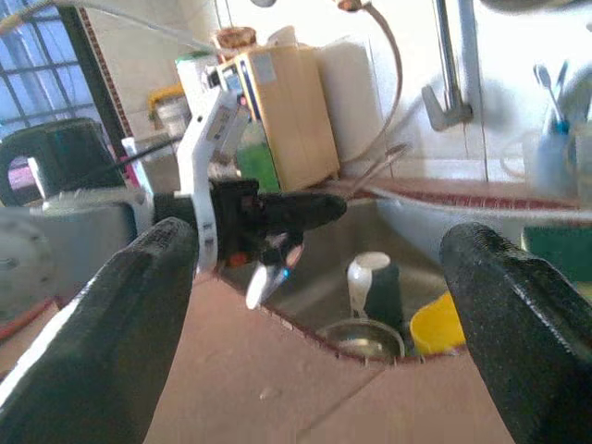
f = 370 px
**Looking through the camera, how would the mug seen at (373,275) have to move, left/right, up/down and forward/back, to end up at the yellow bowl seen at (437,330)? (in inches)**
2.5 to the right, then 2.2 down, then 3.1 back

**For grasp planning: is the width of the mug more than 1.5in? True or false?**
True

